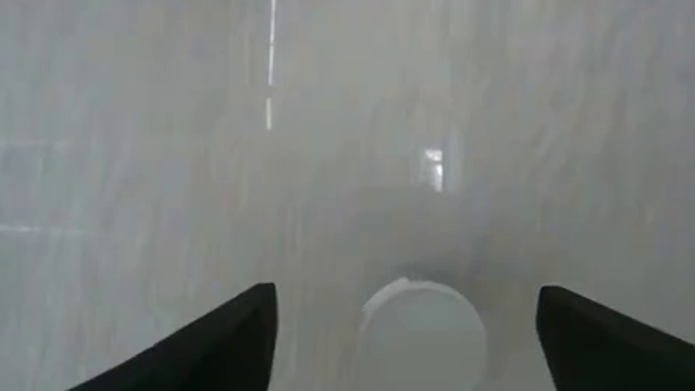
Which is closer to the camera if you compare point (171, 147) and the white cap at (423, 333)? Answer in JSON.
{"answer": "white cap at (423, 333)"}
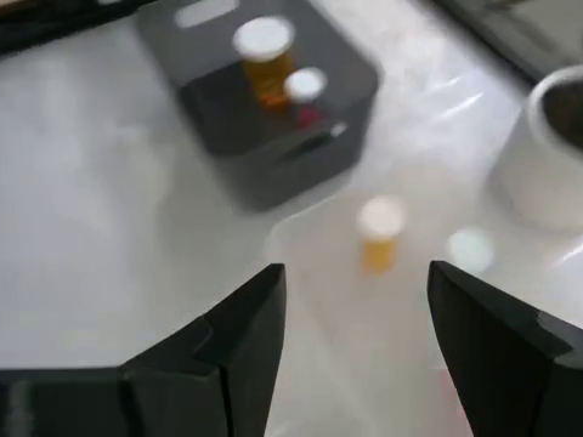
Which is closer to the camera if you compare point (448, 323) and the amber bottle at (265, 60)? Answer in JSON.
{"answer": "point (448, 323)"}
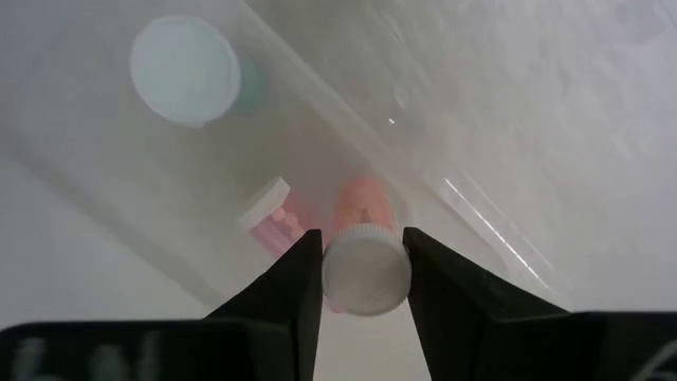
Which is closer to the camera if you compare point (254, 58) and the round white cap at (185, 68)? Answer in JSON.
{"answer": "round white cap at (185, 68)"}
